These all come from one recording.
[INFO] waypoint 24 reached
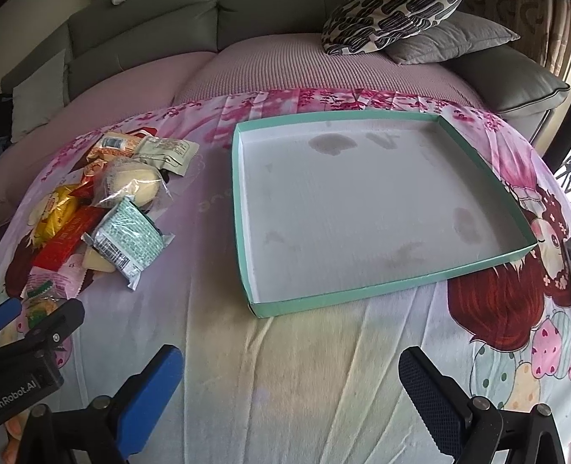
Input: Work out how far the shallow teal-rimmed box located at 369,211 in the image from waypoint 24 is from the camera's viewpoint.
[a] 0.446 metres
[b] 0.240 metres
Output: b
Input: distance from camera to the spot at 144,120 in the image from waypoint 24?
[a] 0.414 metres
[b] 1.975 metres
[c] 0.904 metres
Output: a
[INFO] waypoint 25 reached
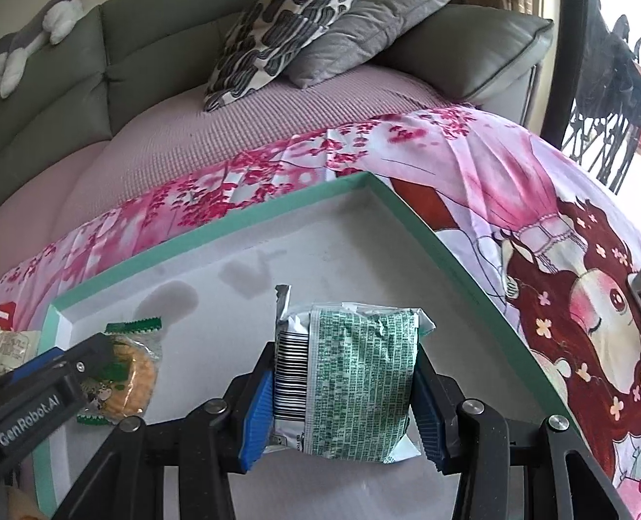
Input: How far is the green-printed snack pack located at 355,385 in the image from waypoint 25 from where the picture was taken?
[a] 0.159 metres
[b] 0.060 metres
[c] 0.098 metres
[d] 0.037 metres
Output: c
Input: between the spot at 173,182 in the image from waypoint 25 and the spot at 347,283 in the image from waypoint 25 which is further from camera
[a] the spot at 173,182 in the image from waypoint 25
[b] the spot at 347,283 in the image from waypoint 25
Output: a
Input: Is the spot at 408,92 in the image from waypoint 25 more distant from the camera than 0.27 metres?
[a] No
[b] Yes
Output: b
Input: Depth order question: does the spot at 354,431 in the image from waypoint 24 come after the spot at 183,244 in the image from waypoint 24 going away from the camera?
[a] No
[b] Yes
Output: a
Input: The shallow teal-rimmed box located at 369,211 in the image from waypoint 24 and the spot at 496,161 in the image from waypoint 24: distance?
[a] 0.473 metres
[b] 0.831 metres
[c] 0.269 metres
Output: c
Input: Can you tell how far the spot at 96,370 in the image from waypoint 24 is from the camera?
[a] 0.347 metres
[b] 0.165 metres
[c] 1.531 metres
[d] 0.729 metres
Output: b
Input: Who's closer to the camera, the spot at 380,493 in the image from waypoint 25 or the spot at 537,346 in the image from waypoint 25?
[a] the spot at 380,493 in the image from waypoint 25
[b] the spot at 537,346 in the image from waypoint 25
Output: a
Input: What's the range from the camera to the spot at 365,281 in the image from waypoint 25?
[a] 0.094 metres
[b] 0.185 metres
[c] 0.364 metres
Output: b
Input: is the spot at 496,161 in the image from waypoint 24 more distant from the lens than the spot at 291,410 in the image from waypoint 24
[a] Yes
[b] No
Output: a
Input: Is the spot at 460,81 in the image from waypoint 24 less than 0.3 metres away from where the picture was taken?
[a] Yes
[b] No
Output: b
